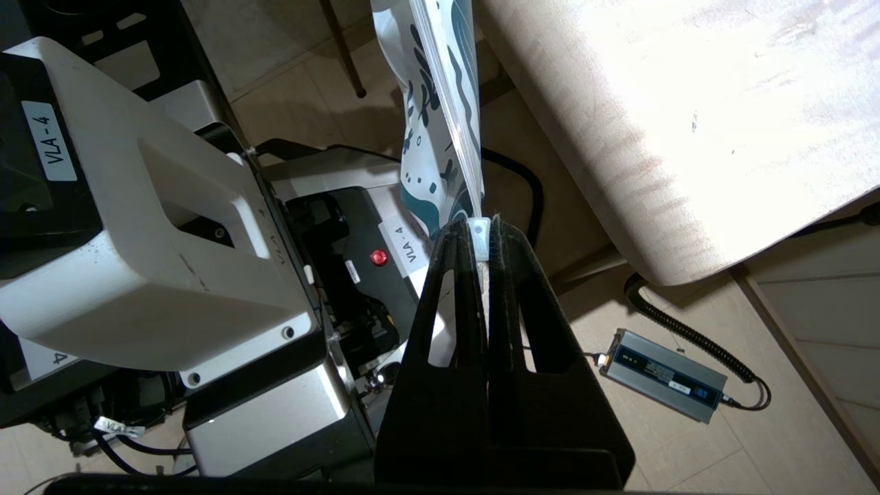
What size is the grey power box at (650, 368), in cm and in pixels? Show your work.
Physical size: about 23.0 cm
Edges: (609, 349), (718, 401)
Apparent size = sqrt((718 - 609)^2 + (401 - 349)^2) = 121 px
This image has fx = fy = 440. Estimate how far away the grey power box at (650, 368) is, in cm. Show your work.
Distance = focal length * physical size / apparent size = 440 * 23.0 / 121 = 83.6 cm
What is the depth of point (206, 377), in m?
0.405
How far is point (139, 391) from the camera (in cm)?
41.6
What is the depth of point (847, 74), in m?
0.219
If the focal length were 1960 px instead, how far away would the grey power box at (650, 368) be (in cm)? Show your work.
Distance = focal length * physical size / apparent size = 1960 * 23.0 / 121 = 372.6 cm
